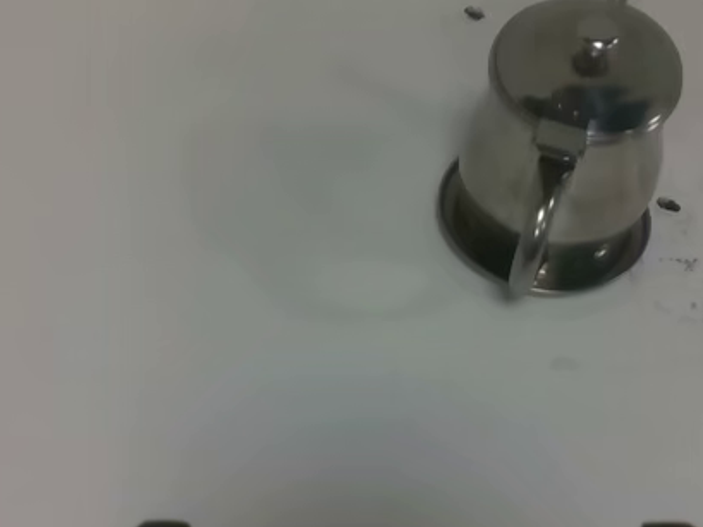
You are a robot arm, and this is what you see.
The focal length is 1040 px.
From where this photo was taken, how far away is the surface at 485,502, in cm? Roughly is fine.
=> 38 cm
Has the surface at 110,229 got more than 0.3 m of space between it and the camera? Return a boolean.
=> True
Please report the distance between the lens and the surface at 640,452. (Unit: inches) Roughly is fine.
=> 16 in
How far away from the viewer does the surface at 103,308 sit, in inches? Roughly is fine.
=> 17 in
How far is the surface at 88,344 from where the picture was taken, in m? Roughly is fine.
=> 0.42 m
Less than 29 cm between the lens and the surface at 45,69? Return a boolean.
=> False
